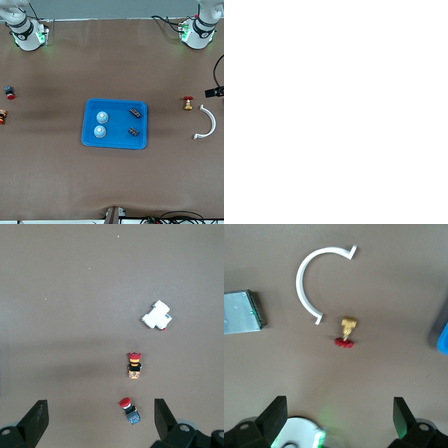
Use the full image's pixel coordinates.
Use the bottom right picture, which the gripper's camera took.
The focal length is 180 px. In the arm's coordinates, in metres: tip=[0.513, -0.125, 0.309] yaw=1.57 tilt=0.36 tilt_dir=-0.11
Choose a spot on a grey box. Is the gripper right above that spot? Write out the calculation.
Grey box: at (232, 311)
Where the gripper would land: (351, 307)
Error right in the image ≈ -0.282 m
Error up in the image ≈ 0.006 m (as if seen from straight overhead; perspective puts the point's pixel below the landing spot)
Image right, in the arm's axes = (cos(yaw), sin(yaw)) = (cos(1.57), sin(1.57)) = (0.001, 1.000)
Image up, in the arm's axes = (-sin(yaw), cos(yaw)) = (-1.000, 0.001)
Move = error right * image right + error up * image up = -0.282 * (0.001, 1.000) + 0.006 * (-1.000, 0.001) = (-0.006, -0.282) m
New position = tip + move = (0.513, -0.125) + (-0.006, -0.282) = (0.507, -0.407) m
Distance to move = sqrt((-0.006)^2 + (-0.282)^2) = 0.282 m
Lined up (within 0.02 m)? 0.282 >= 0.02, so no
